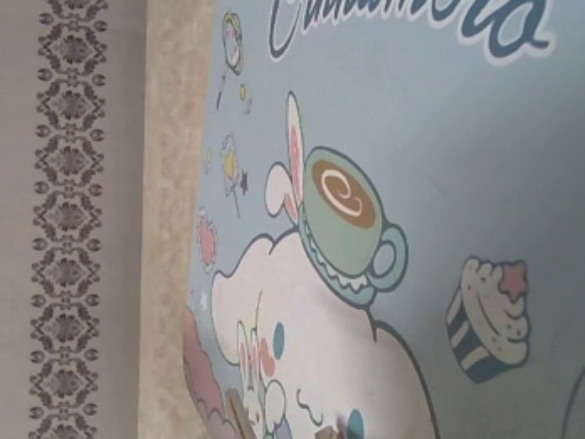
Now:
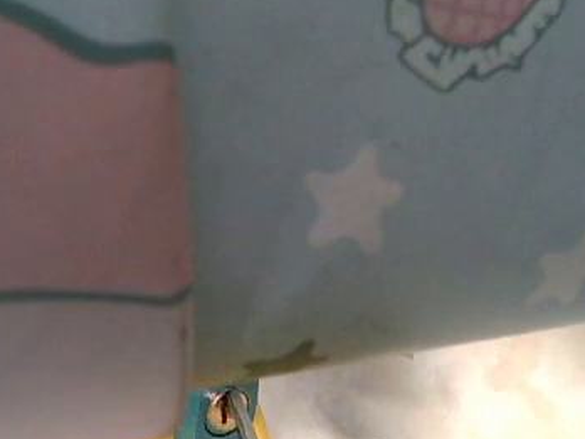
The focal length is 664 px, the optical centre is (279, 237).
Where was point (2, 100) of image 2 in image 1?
out of view
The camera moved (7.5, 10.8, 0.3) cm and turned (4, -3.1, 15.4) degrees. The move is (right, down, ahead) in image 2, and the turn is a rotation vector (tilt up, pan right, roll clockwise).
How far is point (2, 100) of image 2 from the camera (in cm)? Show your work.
Match in image 1: out of view, so can't triangulate
Estimated depth ≈ 4.2 cm
